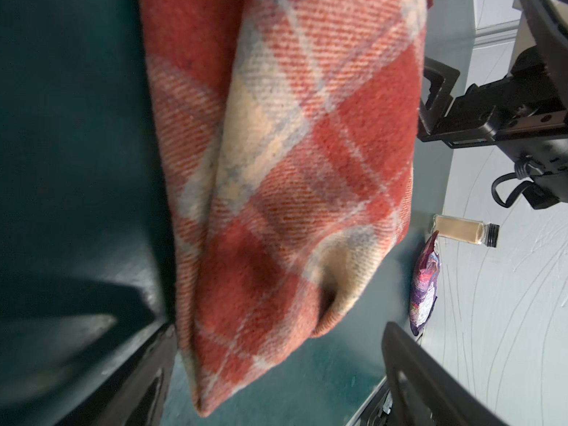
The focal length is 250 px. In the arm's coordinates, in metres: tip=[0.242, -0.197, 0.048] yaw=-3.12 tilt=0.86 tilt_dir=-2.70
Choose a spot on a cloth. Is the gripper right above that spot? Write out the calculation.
Cloth: at (285, 75)
Where the gripper would land: (277, 342)
Error right in the picture ~ -0.006 m, ignoring height (the point only appears right of the landing spot because of the viewpoint)
Error up in the picture ~ 0.087 m
Picture right, in the arm's axes = (cos(yaw), sin(yaw)) = (cos(-3.12), sin(-3.12)) = (-1.000, -0.022)
Picture up, in the arm's axes = (-sin(yaw), cos(yaw)) = (0.022, -1.000)
Move = error right * picture right + error up * picture up = -0.006 * (-1.000, -0.022) + 0.087 * (0.022, -1.000) = (0.008, -0.087) m
Goal = tip + move = (0.242, -0.197) + (0.008, -0.087) = (0.250, -0.284) m
Distance to move = sqrt(0.008**2 + (-0.087)**2) = 0.087 m
Lined up (within 0.02 m)? 0.087 >= 0.02, so no
